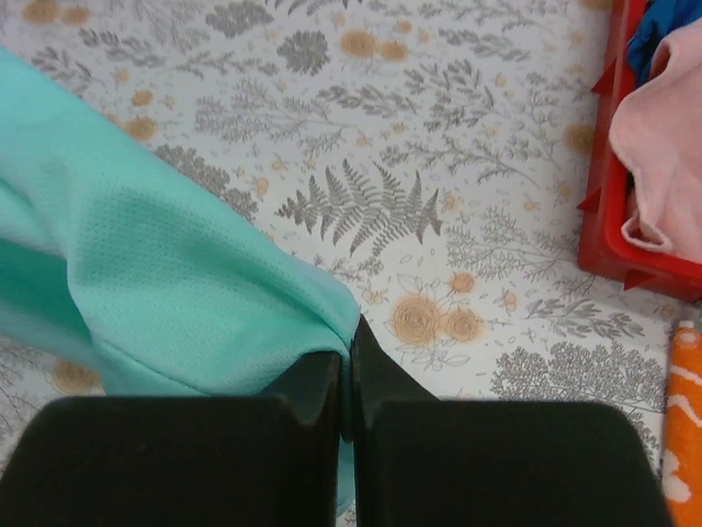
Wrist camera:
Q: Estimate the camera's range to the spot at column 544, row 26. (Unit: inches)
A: 19.4
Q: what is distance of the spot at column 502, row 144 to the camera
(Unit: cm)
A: 43.9
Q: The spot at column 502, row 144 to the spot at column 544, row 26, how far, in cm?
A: 17.4
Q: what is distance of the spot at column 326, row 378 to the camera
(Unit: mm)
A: 90
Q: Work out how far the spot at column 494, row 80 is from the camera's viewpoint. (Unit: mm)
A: 464
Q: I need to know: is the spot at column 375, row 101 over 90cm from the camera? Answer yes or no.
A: No
